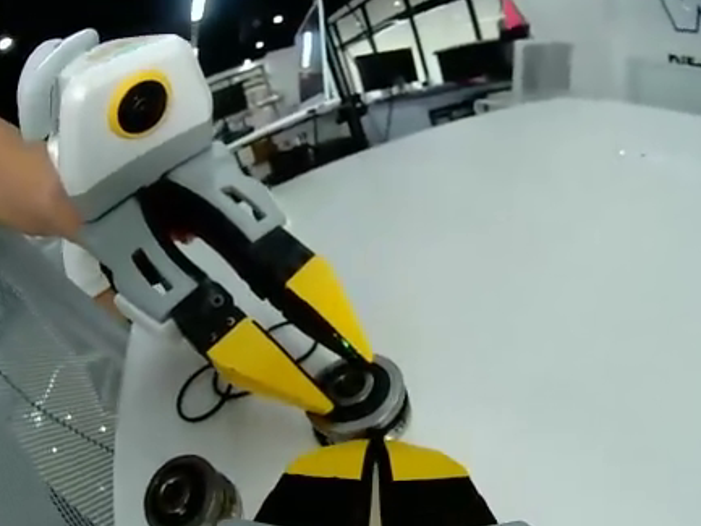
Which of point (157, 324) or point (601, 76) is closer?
point (157, 324)

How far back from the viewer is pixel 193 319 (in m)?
0.116

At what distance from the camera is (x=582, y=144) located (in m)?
0.384

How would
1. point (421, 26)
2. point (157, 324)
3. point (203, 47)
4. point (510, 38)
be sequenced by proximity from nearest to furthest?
point (157, 324) < point (510, 38) < point (421, 26) < point (203, 47)

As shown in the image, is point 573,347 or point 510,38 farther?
point 510,38

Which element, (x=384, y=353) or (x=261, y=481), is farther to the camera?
(x=384, y=353)

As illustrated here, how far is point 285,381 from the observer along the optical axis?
11.7 centimetres

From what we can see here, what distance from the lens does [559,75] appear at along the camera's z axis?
128.3cm

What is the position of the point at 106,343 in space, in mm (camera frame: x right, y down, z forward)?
(-242, 76, 267)

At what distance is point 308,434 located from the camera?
0.137 meters

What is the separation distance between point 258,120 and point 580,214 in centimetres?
419.5

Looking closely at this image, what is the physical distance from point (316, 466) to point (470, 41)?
3663mm

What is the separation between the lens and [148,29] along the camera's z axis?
99.71 inches

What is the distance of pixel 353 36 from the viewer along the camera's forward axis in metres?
3.927

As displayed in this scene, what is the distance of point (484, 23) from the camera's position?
247.2 cm

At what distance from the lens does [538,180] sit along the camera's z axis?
308mm

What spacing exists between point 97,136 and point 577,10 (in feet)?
7.790

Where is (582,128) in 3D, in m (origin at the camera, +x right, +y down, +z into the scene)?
(0.402, -0.243, 0.469)

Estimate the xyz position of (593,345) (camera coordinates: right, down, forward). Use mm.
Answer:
(111, 38, 126)

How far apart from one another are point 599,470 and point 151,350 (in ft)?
0.969

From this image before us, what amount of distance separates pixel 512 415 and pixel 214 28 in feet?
15.017

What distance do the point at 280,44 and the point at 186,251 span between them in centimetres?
484.5

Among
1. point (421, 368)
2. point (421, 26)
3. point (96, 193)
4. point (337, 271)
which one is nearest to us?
point (96, 193)
